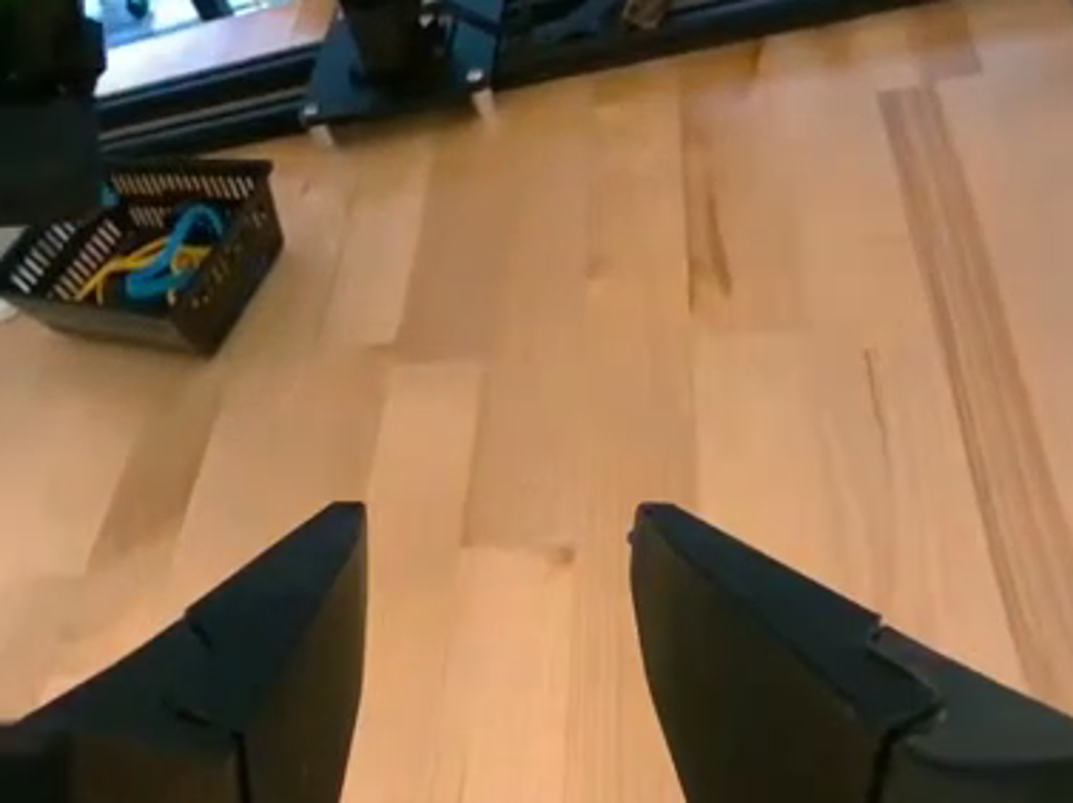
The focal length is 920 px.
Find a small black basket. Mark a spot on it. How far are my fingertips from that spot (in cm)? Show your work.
Where the fingertips would meet: at (498, 545), depth ≈ 11.0 cm
Small black basket: at (41, 274), depth ≈ 55.0 cm
Forward = object depth − fingertip depth = 55.0 − 11.0 = 44.0 cm
Right of the fingertips ≈ -23.2 cm
Down from the fingertips ≈ -8.5 cm
Straight-line distance = √(forward² + right² + down²) = √(44.0² + (-23.2)² + (-8.5)²) = 50.5 cm
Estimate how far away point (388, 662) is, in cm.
35.8
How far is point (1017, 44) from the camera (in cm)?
44.4
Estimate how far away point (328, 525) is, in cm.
9.8
